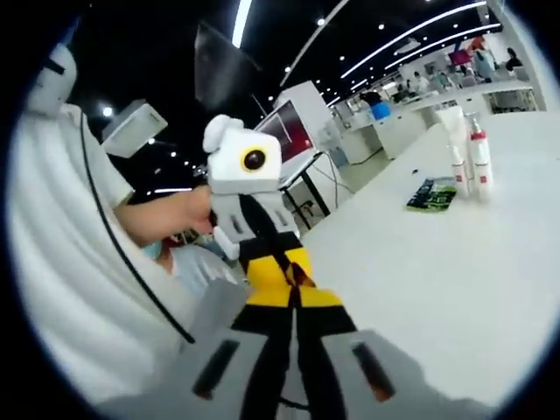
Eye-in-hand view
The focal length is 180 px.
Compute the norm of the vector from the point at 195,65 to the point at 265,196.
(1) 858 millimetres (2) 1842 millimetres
1
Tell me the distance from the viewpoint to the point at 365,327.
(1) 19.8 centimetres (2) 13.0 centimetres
1
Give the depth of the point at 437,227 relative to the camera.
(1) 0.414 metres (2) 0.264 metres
2
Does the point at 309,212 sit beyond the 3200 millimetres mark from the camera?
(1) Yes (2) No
2
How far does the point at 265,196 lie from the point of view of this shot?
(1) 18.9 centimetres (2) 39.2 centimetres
1
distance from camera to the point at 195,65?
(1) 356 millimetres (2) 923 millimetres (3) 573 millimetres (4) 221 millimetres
3
